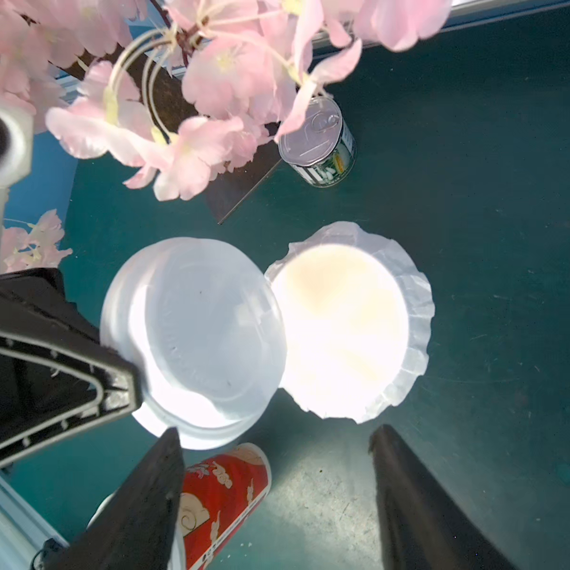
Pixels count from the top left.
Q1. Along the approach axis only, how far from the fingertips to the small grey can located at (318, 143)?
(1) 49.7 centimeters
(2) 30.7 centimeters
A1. 2

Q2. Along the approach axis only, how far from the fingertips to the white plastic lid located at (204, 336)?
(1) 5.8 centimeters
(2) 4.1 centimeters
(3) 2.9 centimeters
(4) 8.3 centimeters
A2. 2

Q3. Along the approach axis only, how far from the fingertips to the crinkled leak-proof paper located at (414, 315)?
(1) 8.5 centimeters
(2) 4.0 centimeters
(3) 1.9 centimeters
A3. 1

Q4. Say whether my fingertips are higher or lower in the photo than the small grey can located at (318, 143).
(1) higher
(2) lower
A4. 2

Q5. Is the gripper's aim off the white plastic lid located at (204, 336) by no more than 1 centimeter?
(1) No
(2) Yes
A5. 1

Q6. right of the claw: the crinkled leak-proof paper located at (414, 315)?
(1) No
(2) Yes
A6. 2

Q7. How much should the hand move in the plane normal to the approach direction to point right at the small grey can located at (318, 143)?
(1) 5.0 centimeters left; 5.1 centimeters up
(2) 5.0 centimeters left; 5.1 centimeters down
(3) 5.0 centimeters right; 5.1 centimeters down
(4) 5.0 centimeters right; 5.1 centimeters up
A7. 4

